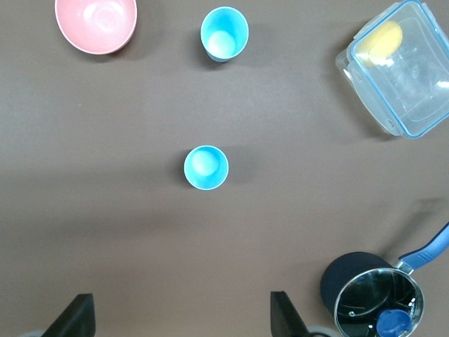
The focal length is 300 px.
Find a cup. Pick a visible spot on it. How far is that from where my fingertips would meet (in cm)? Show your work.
Where the fingertips would meet: pixel (183, 296), depth ≈ 16.4 cm
Cup: pixel (224, 27), depth ≈ 52.8 cm
Ahead = object depth - fingertip depth = 52.8 - 16.4 = 36.4 cm
Right of the fingertips ≈ 4.9 cm
Down from the fingertips ≈ -34.3 cm
Total distance = √(ahead² + right² + down²) = √(36.4² + 4.9² + (-34.3)²) = 50.3 cm
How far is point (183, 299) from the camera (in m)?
0.649
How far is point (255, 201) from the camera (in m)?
0.608
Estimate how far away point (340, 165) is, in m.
0.593
